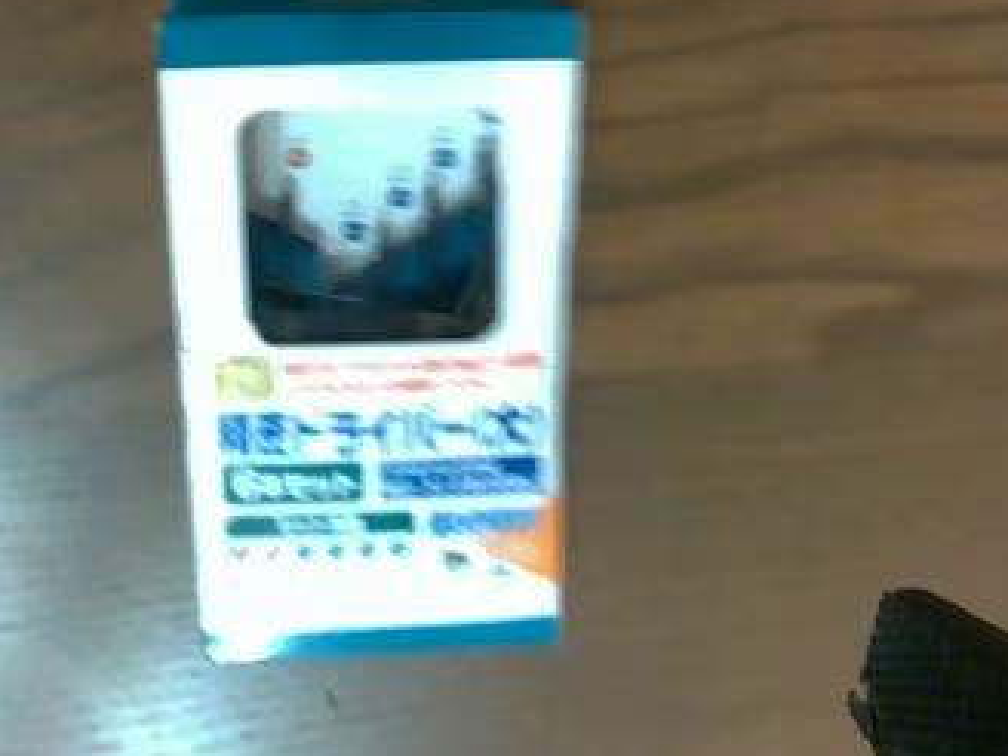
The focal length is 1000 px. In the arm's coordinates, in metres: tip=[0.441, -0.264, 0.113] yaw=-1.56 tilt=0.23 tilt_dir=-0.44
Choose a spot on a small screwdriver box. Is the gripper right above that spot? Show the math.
Small screwdriver box: pixel (370, 41)
Spot straight below the gripper: (327, 373)
Offset right in the picture ≈ 0.009 m
Offset up in the picture ≈ 0.062 m
Picture right, in the arm's axes = (cos(yaw), sin(yaw)) = (cos(-1.56), sin(-1.56)) = (0.011, -1.000)
Picture up, in the arm's axes = (-sin(yaw), cos(yaw)) = (1.000, 0.011)
Move = offset right × picture right + offset up × picture up = 0.009 × (0.011, -1.000) + 0.062 × (1.000, 0.011) = (0.062, -0.008) m
Target = tip + move = (0.441, -0.264) + (0.062, -0.008) = (0.503, -0.272) m
Length of the move = √(0.062² + (-0.008)²) = 0.063 m
Lined up (within 0.02 m)? 0.063 ≥ 0.02, so no
